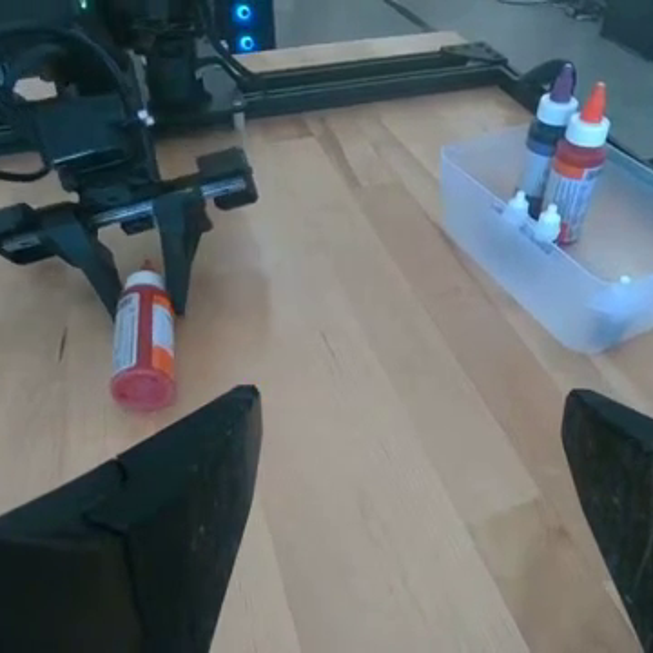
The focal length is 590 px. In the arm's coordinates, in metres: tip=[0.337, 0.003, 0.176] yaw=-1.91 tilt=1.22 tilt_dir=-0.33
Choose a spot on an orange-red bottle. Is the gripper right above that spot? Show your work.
Orange-red bottle: at (144, 387)
Going straight down, the gripper lands: below the image
Error right in the image ≈ -0.137 m
Error up in the image ≈ 0.160 m
Image right, in the arm's axes = (cos(yaw), sin(yaw)) = (cos(-1.91), sin(-1.91)) = (-0.333, -0.943)
Image up, in the arm's axes = (-sin(yaw), cos(yaw)) = (0.943, -0.333)
Move = error right · image right + error up · image up = -0.137 · (-0.333, -0.943) + 0.160 · (0.943, -0.333) = (0.197, 0.076) m
Goal = tip + move = (0.337, 0.003) + (0.197, 0.076) = (0.534, 0.079) m
Distance to move = √(0.197² + 0.076²) = 0.211 m
Lined up (within 0.02 m)? 0.211 ≥ 0.02, so no
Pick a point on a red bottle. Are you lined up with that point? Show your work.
Red bottle: at (579, 160)
Going straight down, the gripper lands: below the image
Error right in the image ≈ 0.147 m
Error up in the image ≈ 0.329 m
Image right, in the arm's axes = (cos(yaw), sin(yaw)) = (cos(-1.91), sin(-1.91)) = (-0.333, -0.943)
Image up, in the arm's axes = (-sin(yaw), cos(yaw)) = (0.943, -0.333)
Move = error right · image right + error up · image up = 0.147 · (-0.333, -0.943) + 0.329 · (0.943, -0.333) = (0.261, -0.248) m
Goal = tip + move = (0.337, 0.003) + (0.261, -0.248) = (0.598, -0.245) m
Distance to move = √(0.261² + (-0.248)²) = 0.360 m
Lined up (within 0.02 m)? 0.360 ≥ 0.02, so no
